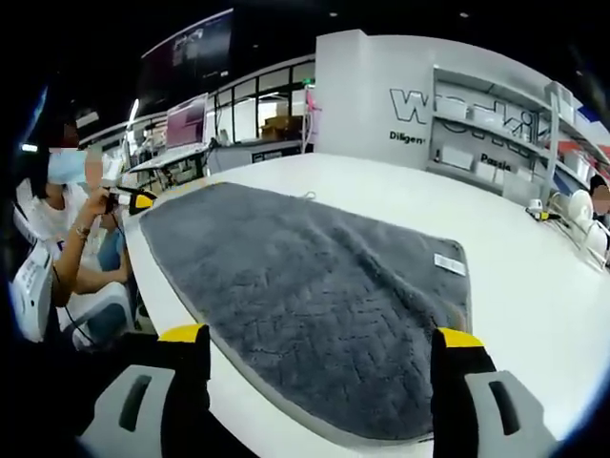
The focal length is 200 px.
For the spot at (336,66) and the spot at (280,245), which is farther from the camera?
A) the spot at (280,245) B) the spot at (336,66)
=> B)
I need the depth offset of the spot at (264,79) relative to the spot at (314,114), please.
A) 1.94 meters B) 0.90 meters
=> B)
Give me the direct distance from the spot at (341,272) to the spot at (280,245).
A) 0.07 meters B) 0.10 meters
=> B)
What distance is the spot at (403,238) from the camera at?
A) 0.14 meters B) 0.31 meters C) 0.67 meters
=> B)
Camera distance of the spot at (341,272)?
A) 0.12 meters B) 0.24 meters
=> B)
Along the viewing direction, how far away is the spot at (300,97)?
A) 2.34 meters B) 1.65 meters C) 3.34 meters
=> C)
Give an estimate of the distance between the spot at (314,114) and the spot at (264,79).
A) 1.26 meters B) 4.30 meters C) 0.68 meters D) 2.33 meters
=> D)
